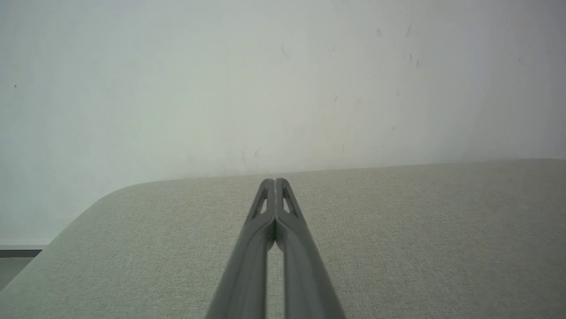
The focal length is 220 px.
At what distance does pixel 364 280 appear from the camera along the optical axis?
20.6cm

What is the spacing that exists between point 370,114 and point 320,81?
0.151 m

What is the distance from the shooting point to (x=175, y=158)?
1.911ft

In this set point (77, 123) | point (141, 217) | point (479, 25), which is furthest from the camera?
point (77, 123)

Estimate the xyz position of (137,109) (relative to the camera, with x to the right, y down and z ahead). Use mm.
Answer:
(-355, -107, 526)

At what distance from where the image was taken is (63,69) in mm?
481

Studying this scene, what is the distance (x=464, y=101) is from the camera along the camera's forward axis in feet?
1.727

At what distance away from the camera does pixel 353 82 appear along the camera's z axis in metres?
0.506

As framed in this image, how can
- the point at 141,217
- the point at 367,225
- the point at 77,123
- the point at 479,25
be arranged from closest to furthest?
the point at 367,225 → the point at 141,217 → the point at 479,25 → the point at 77,123

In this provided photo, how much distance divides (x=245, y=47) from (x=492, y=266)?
526 millimetres

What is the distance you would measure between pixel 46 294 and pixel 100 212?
156 mm

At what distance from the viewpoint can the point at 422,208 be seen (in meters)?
0.286

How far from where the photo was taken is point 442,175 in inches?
14.10

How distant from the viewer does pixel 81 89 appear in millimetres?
502

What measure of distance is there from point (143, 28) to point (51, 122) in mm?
363

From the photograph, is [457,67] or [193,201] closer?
[193,201]

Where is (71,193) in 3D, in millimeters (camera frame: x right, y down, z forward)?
(-638, 121, 630)

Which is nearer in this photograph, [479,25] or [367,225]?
[367,225]

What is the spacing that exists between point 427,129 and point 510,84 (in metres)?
0.224

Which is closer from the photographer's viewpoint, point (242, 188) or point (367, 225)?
point (367, 225)

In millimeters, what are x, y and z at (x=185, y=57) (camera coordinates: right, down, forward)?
(-216, -214, 482)

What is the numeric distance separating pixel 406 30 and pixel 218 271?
1.881 ft

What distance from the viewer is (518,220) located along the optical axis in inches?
9.82
